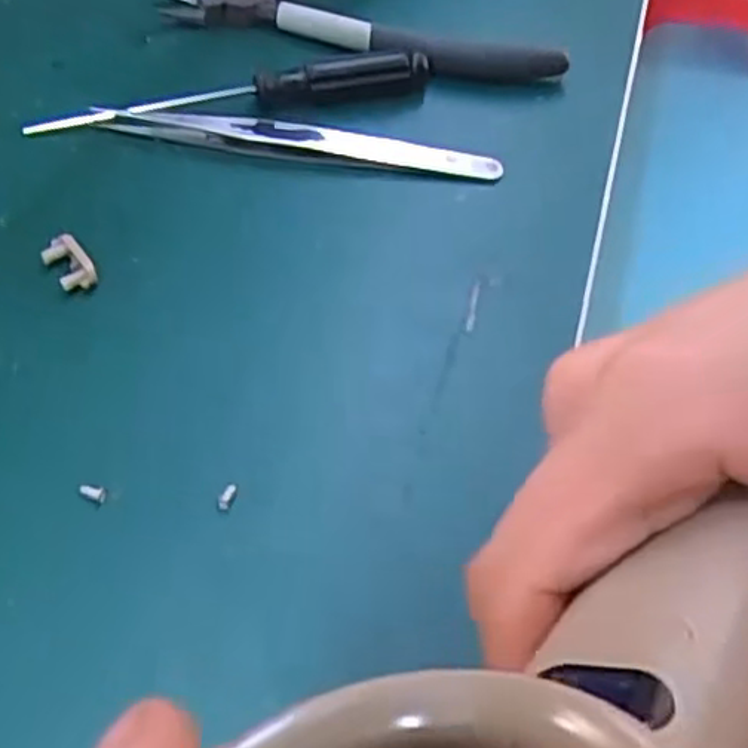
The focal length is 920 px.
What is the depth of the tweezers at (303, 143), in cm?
29.5
